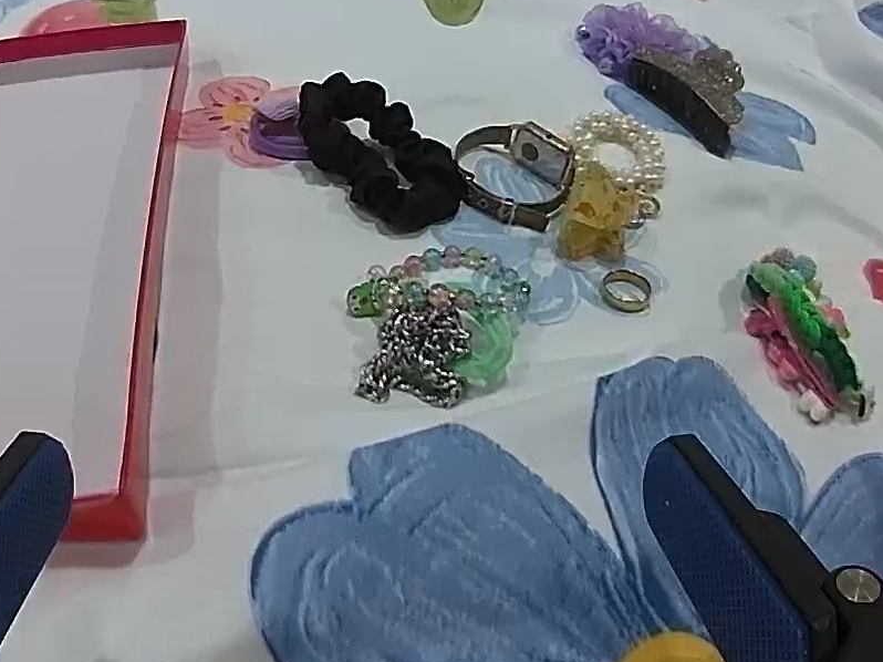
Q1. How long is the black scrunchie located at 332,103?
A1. about 0.088 meters

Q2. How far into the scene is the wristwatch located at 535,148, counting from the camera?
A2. about 0.336 meters

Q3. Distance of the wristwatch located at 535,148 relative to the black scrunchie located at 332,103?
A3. about 0.106 meters

